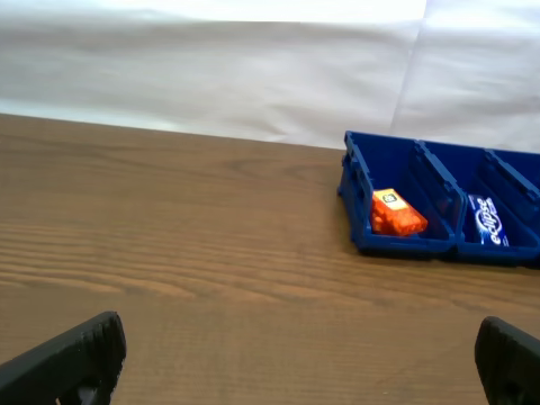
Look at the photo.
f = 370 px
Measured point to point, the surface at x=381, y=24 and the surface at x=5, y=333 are 553 millimetres apart.
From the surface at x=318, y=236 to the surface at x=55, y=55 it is 474 millimetres.
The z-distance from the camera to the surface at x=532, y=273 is 388 millimetres.
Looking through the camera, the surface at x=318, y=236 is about 410 millimetres away.
